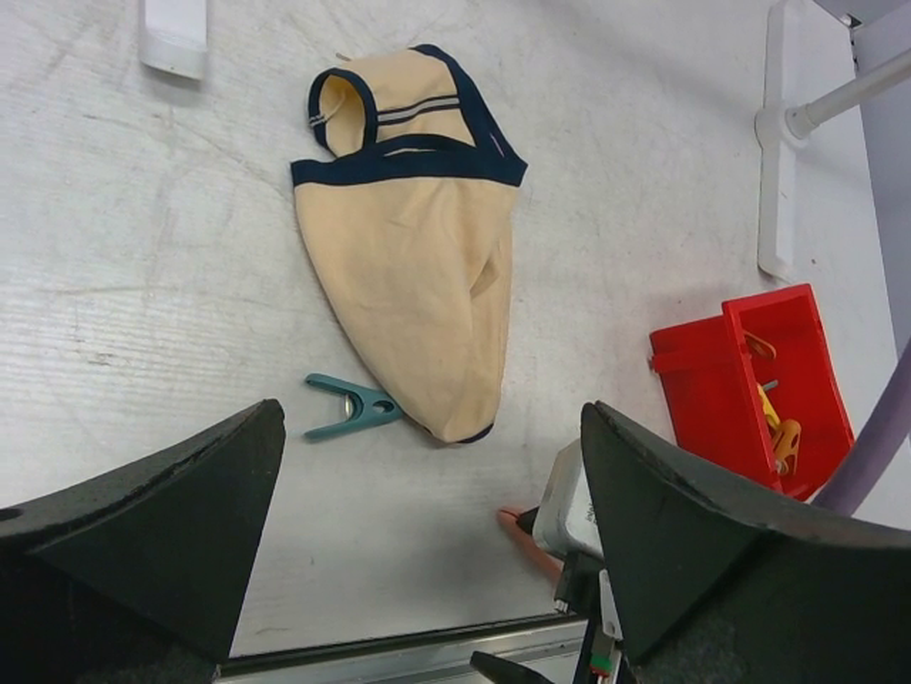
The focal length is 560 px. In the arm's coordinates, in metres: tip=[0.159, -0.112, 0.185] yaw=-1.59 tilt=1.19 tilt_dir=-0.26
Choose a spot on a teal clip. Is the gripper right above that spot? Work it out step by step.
Teal clip: pixel (367, 406)
Where the gripper would land: (277, 445)
Gap right in the picture ≈ 0.045 m
Gap up in the picture ≈ 0.022 m
Picture right, in the arm's axes = (cos(yaw), sin(yaw)) = (cos(-1.59), sin(-1.59)) = (-0.019, -1.000)
Picture up, in the arm's axes = (-sin(yaw), cos(yaw)) = (1.000, -0.019)
Move = gap right × picture right + gap up × picture up = 0.045 × (-0.019, -1.000) + 0.022 × (1.000, -0.019) = (0.021, -0.045) m
Target = tip + move = (0.159, -0.112) + (0.021, -0.045) = (0.180, -0.157) m
Length of the move = √(0.021² + (-0.045)²) = 0.050 m
Lined up (within 0.02 m)? 0.050 ≥ 0.02, so no
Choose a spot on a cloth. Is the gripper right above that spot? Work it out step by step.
Cloth: pixel (406, 228)
Where the gripper would land: (277, 445)
Gap right in the picture ≈ 0.053 m
Gap up in the picture ≈ 0.120 m
Picture right, in the arm's axes = (cos(yaw), sin(yaw)) = (cos(-1.59), sin(-1.59)) = (-0.019, -1.000)
Picture up, in the arm's axes = (-sin(yaw), cos(yaw)) = (1.000, -0.019)
Move = gap right × picture right + gap up × picture up = 0.053 × (-0.019, -1.000) + 0.120 × (1.000, -0.019) = (0.119, -0.055) m
Target = tip + move = (0.159, -0.112) + (0.119, -0.055) = (0.278, -0.167) m
Length of the move = √(0.119² + (-0.055)²) = 0.131 m
Lined up (within 0.02 m)? 0.131 ≥ 0.02, so no
